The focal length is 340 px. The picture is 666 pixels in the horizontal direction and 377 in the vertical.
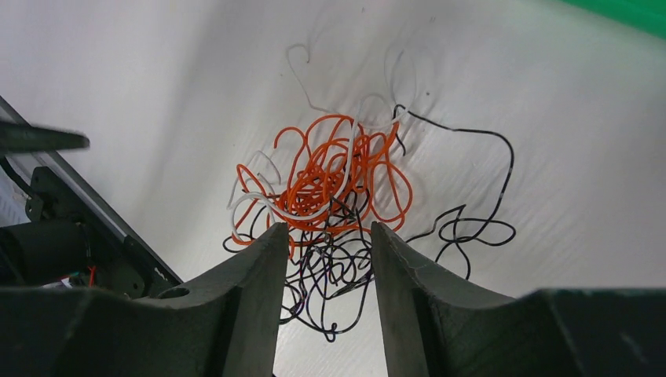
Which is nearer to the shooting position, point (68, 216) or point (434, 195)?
point (434, 195)

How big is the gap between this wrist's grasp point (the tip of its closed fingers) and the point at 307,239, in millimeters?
74

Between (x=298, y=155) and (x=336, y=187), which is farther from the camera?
(x=298, y=155)

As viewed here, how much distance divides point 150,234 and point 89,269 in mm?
86

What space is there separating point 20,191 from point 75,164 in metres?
0.12

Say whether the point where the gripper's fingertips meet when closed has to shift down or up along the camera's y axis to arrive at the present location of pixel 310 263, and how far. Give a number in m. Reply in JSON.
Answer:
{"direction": "down", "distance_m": 0.036}

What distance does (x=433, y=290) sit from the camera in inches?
2.99

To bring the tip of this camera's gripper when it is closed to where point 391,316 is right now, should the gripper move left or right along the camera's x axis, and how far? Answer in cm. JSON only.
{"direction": "right", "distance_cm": 1.7}

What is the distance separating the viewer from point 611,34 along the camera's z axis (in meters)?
0.16

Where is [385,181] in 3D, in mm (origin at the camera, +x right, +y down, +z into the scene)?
(34, -5, 216)

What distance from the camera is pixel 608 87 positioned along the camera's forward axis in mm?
165

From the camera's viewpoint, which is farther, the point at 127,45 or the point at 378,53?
the point at 127,45

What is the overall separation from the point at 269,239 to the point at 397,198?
0.11 m

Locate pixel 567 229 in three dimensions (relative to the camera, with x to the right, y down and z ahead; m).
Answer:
(0.126, 0.021, 0.179)

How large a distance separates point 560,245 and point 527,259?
0.059ft

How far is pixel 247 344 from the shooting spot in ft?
0.24

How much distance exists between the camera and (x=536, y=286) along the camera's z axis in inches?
7.44

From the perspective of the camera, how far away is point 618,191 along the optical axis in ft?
0.55

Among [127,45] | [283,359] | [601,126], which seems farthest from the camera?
[127,45]

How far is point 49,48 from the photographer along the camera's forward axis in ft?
1.14

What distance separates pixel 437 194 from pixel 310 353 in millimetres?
157

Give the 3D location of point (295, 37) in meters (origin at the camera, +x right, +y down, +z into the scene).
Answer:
(-0.024, -0.104, 0.230)

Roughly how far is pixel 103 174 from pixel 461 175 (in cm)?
33.7

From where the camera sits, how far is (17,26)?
363 millimetres

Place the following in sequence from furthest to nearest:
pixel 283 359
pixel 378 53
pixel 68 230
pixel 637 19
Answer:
1. pixel 68 230
2. pixel 283 359
3. pixel 378 53
4. pixel 637 19

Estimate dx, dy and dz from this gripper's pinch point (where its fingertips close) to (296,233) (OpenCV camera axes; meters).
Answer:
(-0.021, 0.012, 0.074)

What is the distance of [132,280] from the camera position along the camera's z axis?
1.062 feet
